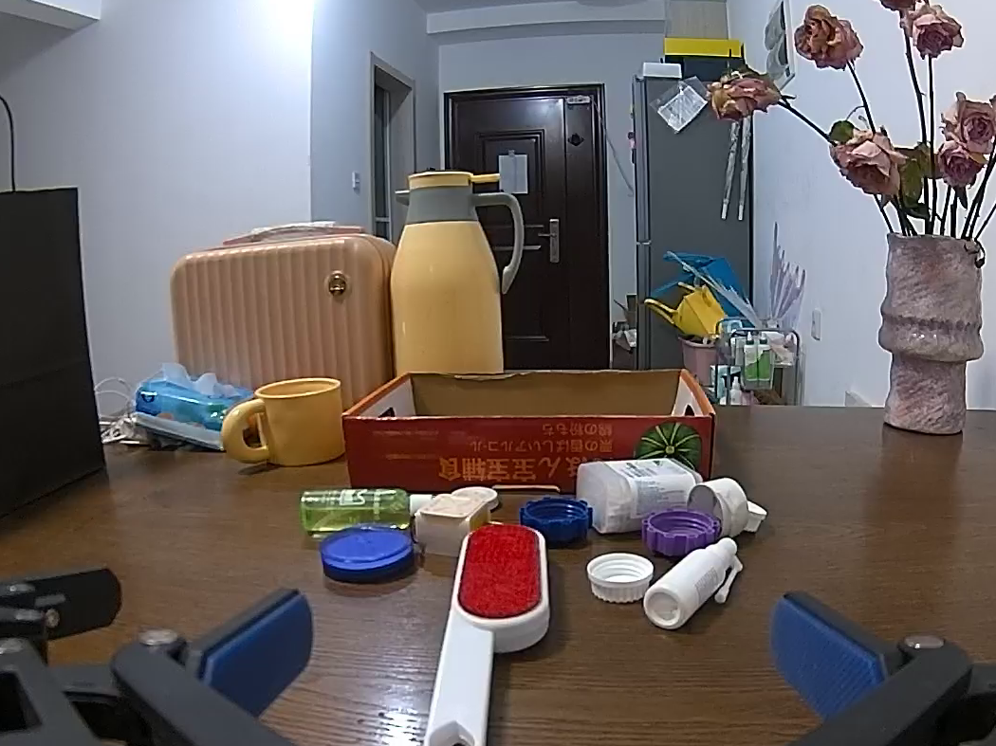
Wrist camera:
- width (the yellow thermos jug at column 444, row 282): 15.1 cm
- the yellow thermos jug at column 444, row 282 end-to-end length: 24.9 cm
- straight-line distance the yellow mug at column 296, row 415 to the red cardboard box at column 523, row 427: 25.7 cm
